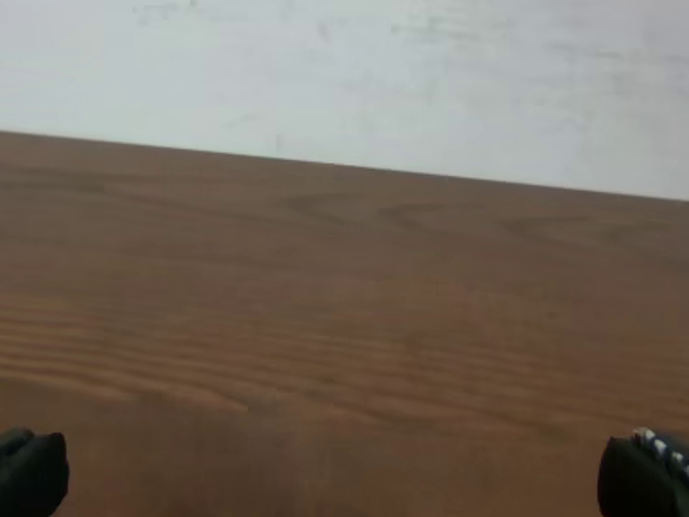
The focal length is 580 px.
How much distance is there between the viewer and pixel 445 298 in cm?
42.7

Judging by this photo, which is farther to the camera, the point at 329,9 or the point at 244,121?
the point at 244,121

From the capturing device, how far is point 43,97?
1.908 ft

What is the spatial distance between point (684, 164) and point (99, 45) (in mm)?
602

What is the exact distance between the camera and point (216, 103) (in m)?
0.582

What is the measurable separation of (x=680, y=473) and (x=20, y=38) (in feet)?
2.099

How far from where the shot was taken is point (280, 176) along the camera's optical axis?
1.879 ft

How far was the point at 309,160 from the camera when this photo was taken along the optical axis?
2.010ft

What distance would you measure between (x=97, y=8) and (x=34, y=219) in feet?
0.717

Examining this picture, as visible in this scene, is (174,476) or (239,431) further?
(239,431)

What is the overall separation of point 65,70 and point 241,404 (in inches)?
16.67

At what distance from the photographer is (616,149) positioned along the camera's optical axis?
602 millimetres

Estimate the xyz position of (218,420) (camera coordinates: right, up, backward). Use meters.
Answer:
(-0.067, -0.086, -0.309)

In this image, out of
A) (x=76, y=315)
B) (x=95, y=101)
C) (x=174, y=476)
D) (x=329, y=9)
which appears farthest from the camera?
(x=95, y=101)

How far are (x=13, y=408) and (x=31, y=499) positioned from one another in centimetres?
24.6

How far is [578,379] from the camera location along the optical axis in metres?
0.367

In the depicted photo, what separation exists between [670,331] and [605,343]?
0.197ft

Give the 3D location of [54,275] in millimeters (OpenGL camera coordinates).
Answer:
(-201, -12, -401)

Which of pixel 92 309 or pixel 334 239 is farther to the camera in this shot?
pixel 334 239

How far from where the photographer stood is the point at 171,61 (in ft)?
1.845

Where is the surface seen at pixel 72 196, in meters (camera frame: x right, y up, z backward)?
(-0.234, 0.053, -0.498)

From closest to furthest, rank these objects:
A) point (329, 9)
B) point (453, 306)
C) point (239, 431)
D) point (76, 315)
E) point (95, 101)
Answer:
point (239, 431) → point (76, 315) → point (453, 306) → point (329, 9) → point (95, 101)

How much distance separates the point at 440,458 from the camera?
0.303 meters
